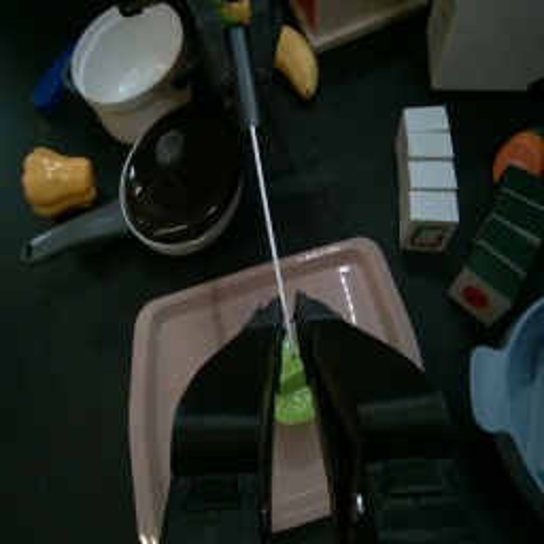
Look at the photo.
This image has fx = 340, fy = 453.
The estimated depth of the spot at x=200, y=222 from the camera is 28 centimetres.
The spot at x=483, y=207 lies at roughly 30 centimetres from the camera.
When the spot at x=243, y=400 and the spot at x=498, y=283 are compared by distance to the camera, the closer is the spot at x=243, y=400.
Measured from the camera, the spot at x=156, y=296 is 30 centimetres away.
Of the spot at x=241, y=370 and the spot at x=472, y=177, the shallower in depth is the spot at x=241, y=370.
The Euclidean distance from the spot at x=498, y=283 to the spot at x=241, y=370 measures 23 centimetres.
